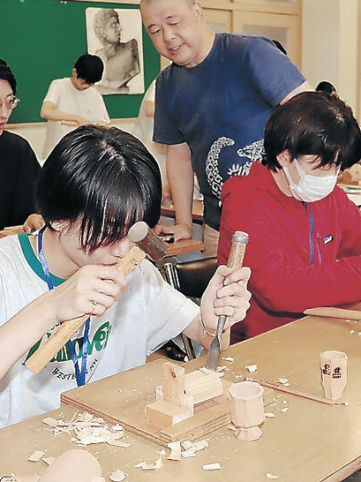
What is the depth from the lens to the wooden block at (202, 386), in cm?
133.4
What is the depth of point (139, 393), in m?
1.336
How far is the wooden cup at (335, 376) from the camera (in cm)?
137.8
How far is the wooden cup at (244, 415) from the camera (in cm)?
124.3
